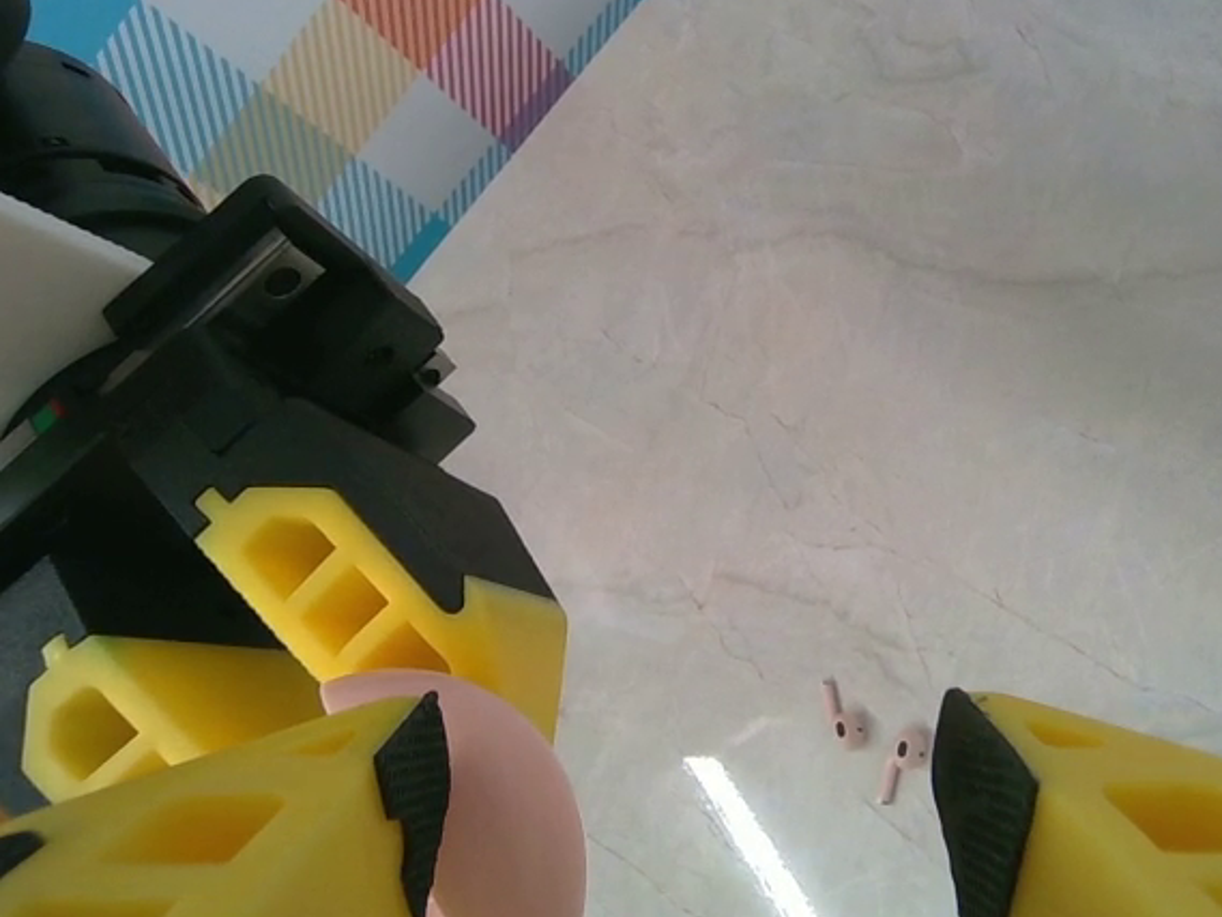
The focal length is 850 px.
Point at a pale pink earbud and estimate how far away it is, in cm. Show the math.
Location: (913, 739)
Edge pixels: (890, 802), (920, 726)
Size in pixels = sqrt((920 - 890)^2 + (802 - 726)^2) = 82 px
Real size: about 3.3 cm
Distance from the camera = focal length * real size / size in pixels = 850 * 3.3 / 82 = 34.2 cm
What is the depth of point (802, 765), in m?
0.370
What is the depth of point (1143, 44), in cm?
41.4
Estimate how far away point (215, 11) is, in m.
0.584
